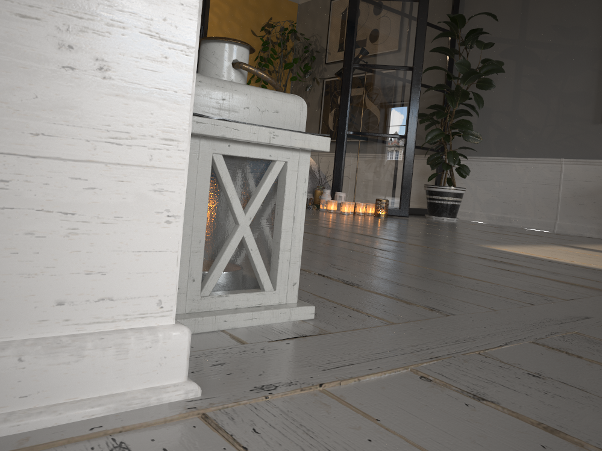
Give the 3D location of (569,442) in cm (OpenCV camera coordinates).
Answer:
(28, 22, 57)

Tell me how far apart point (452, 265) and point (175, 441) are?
1.46 meters

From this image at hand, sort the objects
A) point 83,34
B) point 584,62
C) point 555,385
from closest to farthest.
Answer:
point 83,34
point 555,385
point 584,62

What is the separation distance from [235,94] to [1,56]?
41 centimetres

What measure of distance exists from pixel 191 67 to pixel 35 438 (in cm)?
38

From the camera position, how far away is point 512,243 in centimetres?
290

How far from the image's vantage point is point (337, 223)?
10.4 feet

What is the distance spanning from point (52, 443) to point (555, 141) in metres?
4.58

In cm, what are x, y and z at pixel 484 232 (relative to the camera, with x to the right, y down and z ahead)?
(123, 4, 360)

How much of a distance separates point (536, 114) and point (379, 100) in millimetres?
1363

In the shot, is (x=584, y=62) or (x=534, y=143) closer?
(x=584, y=62)

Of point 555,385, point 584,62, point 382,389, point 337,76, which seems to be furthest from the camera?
point 337,76

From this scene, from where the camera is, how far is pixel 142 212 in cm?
54

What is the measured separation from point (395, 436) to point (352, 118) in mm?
3954

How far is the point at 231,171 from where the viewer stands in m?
0.86

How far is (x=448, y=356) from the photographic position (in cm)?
81

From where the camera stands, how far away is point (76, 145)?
50 cm

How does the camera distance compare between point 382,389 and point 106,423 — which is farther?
point 382,389

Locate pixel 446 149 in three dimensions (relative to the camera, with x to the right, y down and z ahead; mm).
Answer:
(1273, -671, 4637)

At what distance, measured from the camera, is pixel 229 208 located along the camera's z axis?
2.81 feet

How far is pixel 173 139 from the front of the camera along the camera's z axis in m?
0.55

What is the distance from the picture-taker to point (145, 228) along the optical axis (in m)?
0.55

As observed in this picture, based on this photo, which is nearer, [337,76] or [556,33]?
[556,33]
